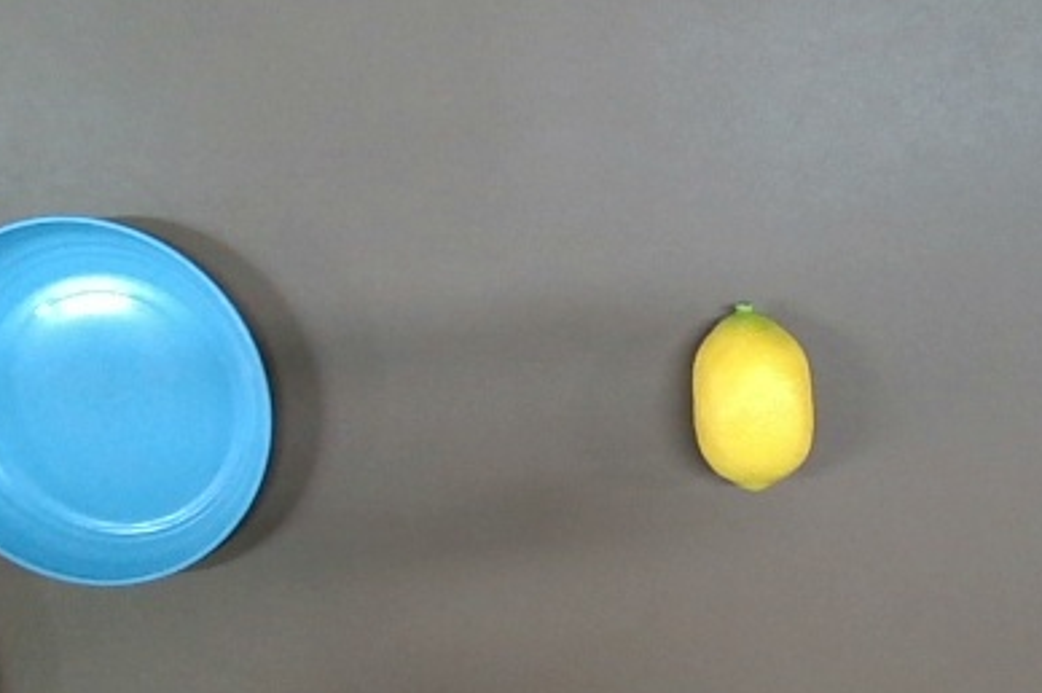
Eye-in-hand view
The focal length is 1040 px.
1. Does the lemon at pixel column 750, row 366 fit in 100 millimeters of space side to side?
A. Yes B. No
A. Yes
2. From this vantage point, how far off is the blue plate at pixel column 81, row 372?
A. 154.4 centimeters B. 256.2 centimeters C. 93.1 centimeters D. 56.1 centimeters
D. 56.1 centimeters
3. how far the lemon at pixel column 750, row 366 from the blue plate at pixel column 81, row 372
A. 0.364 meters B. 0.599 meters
A. 0.364 meters
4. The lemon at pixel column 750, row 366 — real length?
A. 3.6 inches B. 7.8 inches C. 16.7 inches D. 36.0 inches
A. 3.6 inches
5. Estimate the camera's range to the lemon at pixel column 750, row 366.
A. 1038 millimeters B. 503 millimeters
B. 503 millimeters
